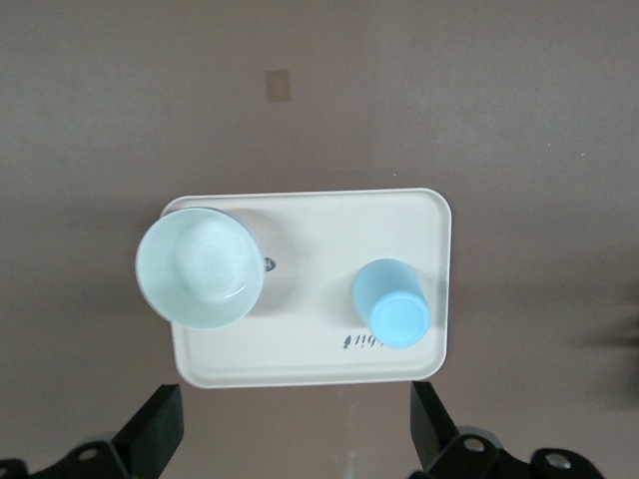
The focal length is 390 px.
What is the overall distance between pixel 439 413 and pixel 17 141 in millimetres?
465

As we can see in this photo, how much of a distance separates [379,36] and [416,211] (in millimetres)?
177

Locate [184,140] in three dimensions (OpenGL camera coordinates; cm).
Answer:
(-14.1, 10.6, -39.2)

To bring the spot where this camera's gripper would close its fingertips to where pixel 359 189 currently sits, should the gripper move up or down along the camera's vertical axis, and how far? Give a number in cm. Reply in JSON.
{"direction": "up", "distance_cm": 12.0}

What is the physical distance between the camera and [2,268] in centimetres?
41.6

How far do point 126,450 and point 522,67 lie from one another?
1.455ft

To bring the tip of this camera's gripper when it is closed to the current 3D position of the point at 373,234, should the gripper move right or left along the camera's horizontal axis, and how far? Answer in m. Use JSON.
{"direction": "right", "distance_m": 0.065}

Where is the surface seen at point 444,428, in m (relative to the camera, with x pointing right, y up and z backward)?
(0.037, -0.055, -0.115)

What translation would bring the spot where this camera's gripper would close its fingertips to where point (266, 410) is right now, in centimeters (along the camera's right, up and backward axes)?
(-5.7, -13.6, -29.4)

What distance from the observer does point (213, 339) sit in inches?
17.23

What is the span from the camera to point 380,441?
1.544ft

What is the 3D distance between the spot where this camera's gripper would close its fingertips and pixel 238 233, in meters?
0.24

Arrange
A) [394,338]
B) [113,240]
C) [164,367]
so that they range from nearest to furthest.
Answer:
[394,338] < [113,240] < [164,367]

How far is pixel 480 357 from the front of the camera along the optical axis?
17.77 inches

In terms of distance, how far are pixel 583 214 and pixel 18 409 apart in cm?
68.1

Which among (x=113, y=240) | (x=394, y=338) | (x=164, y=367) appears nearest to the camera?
(x=394, y=338)

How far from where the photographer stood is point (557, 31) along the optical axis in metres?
0.38

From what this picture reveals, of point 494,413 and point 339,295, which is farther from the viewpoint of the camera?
point 494,413

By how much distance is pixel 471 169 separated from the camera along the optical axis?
405 mm

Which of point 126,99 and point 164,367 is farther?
point 164,367

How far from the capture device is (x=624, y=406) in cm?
46.9

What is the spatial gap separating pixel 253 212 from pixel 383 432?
0.31 meters

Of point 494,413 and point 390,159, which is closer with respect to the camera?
point 390,159

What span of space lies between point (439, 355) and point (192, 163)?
34.6 centimetres

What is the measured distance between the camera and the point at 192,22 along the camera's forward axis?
369 mm

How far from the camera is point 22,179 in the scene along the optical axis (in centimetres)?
39.7

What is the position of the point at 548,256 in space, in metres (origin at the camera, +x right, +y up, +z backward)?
(0.251, -0.015, -0.427)
